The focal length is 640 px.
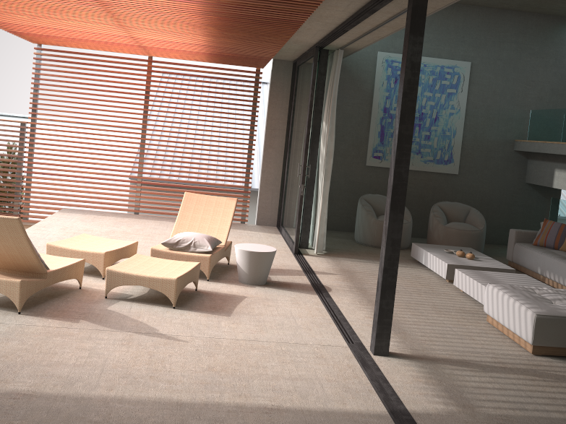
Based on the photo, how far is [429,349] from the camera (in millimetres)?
5520

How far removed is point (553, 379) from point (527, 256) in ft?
14.4

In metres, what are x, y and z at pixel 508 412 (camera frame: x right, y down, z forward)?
(1.49, 1.32, 4.38)

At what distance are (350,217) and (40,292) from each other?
21.8ft

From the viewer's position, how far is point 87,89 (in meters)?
10.9

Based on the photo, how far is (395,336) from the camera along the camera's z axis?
5.78 m

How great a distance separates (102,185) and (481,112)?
9.52 meters

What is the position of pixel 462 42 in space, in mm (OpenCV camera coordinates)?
(3258, -3073, 11411)

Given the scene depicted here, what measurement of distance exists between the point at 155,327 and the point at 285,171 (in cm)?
581

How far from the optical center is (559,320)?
5.59 m

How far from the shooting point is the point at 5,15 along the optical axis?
755 centimetres

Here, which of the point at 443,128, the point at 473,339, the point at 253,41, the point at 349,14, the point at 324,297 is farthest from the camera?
the point at 443,128

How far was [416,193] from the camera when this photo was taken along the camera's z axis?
1170 cm

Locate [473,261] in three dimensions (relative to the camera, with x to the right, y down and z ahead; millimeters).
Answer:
(2516, 640, 8553)

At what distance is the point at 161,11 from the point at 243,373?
3.59 metres

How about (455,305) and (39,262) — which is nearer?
(39,262)

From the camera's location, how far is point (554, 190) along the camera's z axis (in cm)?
1198

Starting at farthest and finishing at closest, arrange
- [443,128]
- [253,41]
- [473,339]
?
1. [443,128]
2. [253,41]
3. [473,339]

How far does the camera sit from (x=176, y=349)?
16.2ft

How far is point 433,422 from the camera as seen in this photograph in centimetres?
411

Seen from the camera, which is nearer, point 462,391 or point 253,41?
point 462,391

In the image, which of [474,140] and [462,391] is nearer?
[462,391]

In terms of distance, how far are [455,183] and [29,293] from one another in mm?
8351
